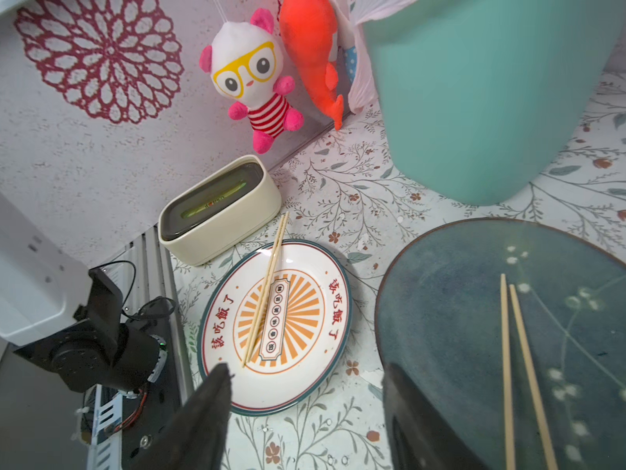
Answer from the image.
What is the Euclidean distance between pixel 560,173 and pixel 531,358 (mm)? Around 224 mm
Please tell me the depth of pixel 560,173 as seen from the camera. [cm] Around 32.0 cm
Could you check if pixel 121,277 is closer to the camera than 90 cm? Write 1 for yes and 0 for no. 1
